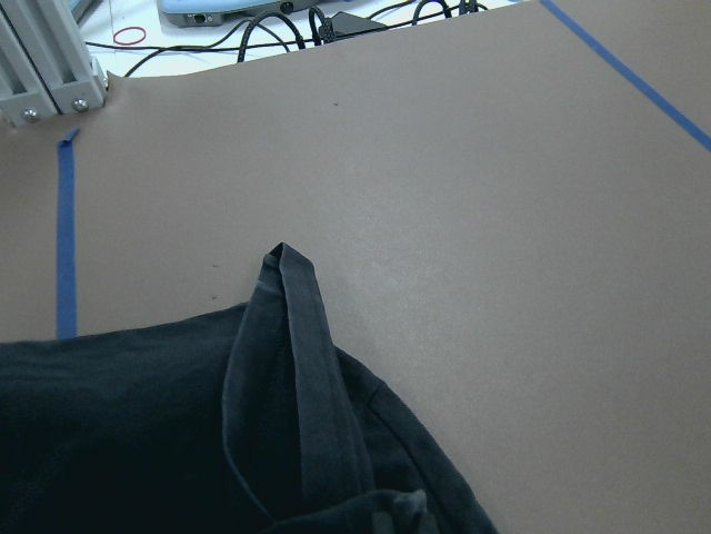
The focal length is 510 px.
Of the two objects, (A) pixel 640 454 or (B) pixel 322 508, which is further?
(A) pixel 640 454

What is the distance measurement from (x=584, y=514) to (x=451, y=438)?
0.06 meters

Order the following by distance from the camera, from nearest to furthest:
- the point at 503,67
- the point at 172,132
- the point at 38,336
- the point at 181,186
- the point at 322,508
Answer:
the point at 322,508
the point at 38,336
the point at 181,186
the point at 172,132
the point at 503,67

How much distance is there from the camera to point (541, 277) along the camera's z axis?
0.895ft

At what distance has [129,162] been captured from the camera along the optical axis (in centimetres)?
33.6

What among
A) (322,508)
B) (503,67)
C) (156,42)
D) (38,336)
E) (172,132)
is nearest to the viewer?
(322,508)

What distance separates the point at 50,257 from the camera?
0.950ft

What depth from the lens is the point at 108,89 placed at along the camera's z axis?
36.8cm

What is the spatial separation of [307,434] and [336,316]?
7.4cm

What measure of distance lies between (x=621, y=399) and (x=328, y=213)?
7.08 inches

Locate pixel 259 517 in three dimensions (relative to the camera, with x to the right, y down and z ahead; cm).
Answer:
(-3.4, 8.8, 17.8)

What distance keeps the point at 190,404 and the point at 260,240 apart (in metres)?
0.12

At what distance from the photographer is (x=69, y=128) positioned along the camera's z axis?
354mm

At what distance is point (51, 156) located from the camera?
341mm

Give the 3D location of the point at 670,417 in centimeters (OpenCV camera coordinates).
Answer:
(13.8, 6.7, 22.5)

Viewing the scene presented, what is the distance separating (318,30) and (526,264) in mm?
342

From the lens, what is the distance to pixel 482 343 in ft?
0.82

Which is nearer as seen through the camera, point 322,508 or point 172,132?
point 322,508

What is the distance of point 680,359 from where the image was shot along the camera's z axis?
0.792ft

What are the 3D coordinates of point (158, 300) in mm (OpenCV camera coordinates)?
(-104, 19, 270)

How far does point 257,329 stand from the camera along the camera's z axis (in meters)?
0.24

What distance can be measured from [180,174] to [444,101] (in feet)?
0.62

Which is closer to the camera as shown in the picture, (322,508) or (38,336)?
(322,508)
